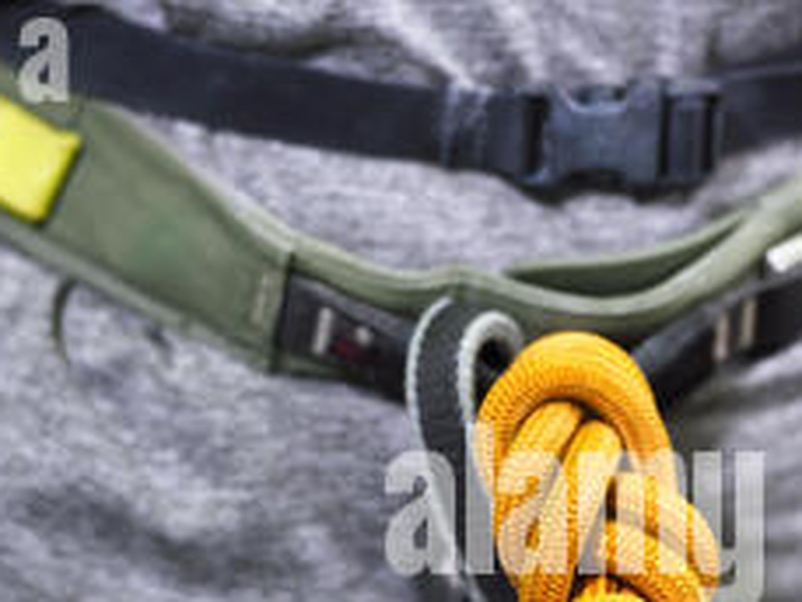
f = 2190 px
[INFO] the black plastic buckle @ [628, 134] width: 3.0 cm.
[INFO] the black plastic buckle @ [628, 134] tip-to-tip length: 5.4 cm.
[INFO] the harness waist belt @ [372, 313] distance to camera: 63.1 cm.
